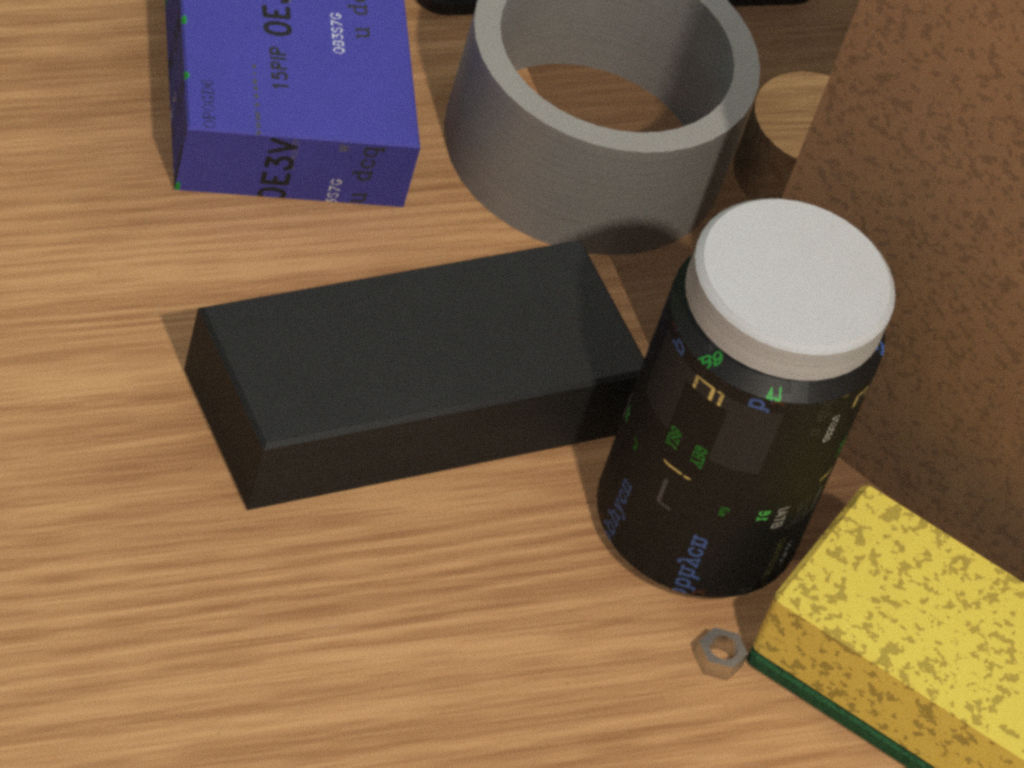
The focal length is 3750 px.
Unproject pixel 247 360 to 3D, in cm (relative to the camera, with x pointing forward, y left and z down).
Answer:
(108.9, 7.7, -0.7)

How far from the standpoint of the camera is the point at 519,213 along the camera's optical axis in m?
1.183

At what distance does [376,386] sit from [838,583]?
14.6 cm

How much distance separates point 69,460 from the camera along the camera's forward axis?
3.579 feet

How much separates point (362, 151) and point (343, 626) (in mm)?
167

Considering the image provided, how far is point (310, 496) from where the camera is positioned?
3.605 ft

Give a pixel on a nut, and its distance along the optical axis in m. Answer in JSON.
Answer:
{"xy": [724, 644], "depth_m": 1.095}

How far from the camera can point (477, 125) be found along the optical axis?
3.865 feet

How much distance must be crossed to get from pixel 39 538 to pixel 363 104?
0.612ft

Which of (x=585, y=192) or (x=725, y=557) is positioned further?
(x=585, y=192)

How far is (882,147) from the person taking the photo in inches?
42.34

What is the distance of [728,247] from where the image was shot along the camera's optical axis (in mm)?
1039

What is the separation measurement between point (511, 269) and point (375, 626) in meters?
0.126

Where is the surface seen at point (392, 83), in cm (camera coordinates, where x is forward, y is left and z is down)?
(117.7, 3.8, -9.4)

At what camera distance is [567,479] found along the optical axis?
1.127 metres

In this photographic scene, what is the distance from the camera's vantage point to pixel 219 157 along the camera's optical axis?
1158 millimetres

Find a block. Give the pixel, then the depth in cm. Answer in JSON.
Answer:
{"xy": [412, 372], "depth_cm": 109.9}

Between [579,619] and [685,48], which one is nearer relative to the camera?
[579,619]

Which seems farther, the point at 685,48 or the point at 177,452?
the point at 685,48
